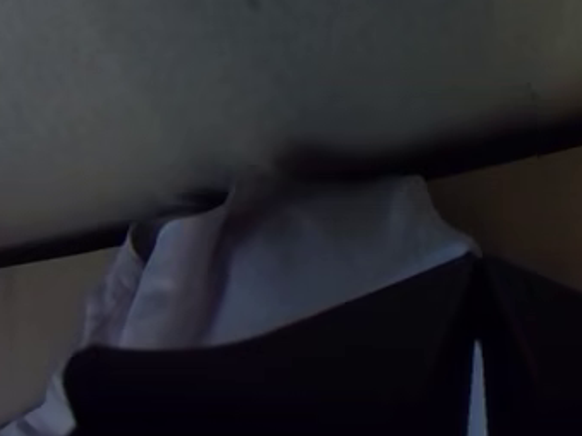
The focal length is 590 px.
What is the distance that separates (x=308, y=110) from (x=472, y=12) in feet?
0.218

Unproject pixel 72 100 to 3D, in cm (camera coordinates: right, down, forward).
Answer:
(-7.6, -3.6, 19.0)

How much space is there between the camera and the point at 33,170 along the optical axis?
0.807 feet

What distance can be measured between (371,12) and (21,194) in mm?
208

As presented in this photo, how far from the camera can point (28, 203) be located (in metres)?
0.282

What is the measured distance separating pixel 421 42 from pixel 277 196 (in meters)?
0.083

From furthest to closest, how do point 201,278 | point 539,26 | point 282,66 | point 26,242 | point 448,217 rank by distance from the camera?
point 26,242
point 201,278
point 448,217
point 282,66
point 539,26

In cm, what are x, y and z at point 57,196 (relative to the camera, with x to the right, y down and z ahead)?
(-11.4, -0.6, 27.1)

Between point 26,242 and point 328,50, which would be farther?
point 26,242

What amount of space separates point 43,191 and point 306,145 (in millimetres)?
139

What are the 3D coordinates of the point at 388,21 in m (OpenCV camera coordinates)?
(0.024, -0.051, 0.145)

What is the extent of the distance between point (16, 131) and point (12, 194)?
0.072m

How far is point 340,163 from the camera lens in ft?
0.736

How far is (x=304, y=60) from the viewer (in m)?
0.163

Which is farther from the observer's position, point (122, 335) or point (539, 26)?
point (122, 335)

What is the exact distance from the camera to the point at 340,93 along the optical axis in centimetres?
17.8

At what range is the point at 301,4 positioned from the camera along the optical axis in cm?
14.1

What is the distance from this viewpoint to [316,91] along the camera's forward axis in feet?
0.584

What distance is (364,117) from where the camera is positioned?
0.191m

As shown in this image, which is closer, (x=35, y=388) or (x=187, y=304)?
(x=187, y=304)

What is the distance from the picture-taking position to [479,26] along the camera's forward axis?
144 millimetres

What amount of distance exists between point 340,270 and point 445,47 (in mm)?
78

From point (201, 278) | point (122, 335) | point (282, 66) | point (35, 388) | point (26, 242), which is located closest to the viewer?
point (282, 66)
